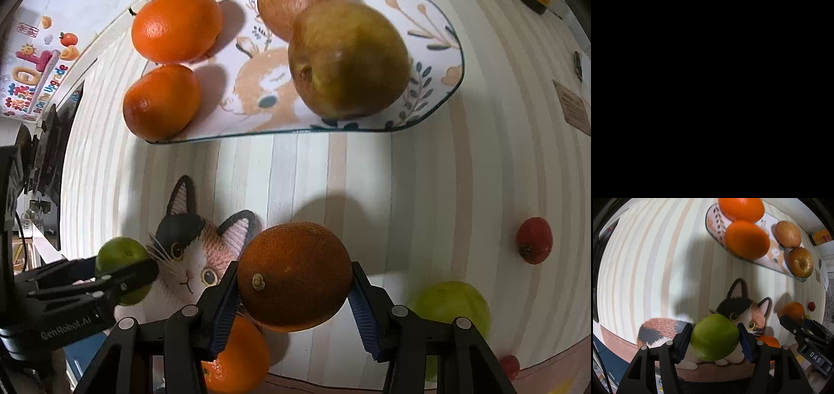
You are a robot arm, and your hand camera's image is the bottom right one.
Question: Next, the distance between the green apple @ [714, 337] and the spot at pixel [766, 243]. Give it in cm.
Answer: Around 13.0 centimetres.

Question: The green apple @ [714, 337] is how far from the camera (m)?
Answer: About 0.087 metres.

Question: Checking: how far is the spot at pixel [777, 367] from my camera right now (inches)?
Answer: The camera is 2.0 inches from the spot at pixel [777, 367].

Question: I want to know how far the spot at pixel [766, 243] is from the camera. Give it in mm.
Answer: It's about 90 millimetres away.

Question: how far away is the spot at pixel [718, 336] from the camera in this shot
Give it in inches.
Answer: Around 3.5 inches.

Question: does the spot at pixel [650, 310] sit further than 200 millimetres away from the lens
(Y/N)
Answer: N

